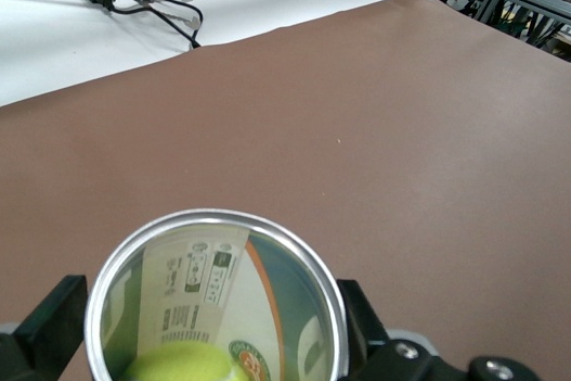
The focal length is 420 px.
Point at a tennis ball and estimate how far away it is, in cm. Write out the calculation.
Pixel: (185, 370)
Opposite edges: (126, 370), (243, 370)
Apparent size = 243 - 126 = 117 px
Actual size ~ 5.0 cm
Distance from the camera = focal length * actual size / apparent size = 420 * 5.0 / 117 = 17.9 cm
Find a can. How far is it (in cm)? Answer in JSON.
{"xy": [226, 280], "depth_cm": 16.8}
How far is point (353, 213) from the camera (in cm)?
44.6
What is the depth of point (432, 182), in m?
0.51
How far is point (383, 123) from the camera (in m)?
0.59
